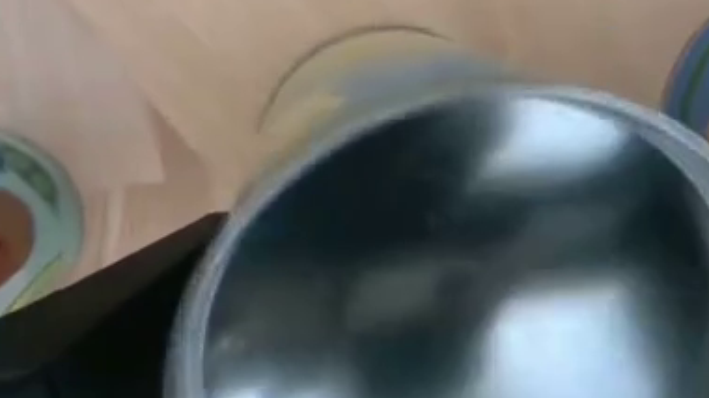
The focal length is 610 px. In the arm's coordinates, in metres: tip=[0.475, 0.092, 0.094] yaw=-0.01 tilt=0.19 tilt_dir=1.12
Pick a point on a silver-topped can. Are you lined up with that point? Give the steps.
Silver-topped can: at (480, 279)
Spot straight below the gripper: (459, 233)
Error right in the image: about -0.004 m
Error up in the image: about 0.007 m (measured parallel to the ground, though from here the point appears below the landing spot)
Image right, in the arm's axes = (cos(yaw), sin(yaw)) = (cos(-0.01), sin(-0.01)) = (1.000, -0.010)
Image up, in the arm's axes = (-sin(yaw), cos(yaw)) = (0.010, 1.000)
Move = error right * image right + error up * image up = -0.004 * (1.000, -0.010) + 0.007 * (0.010, 1.000) = (-0.004, 0.007) m
Goal = tip + move = (0.475, 0.092) + (-0.004, 0.007) = (0.471, 0.099) m
Distance to move = sqrt((-0.004)^2 + 0.007^2) = 0.008 m
Lined up (within 0.02 m)? 0.008 < 0.02, so yes
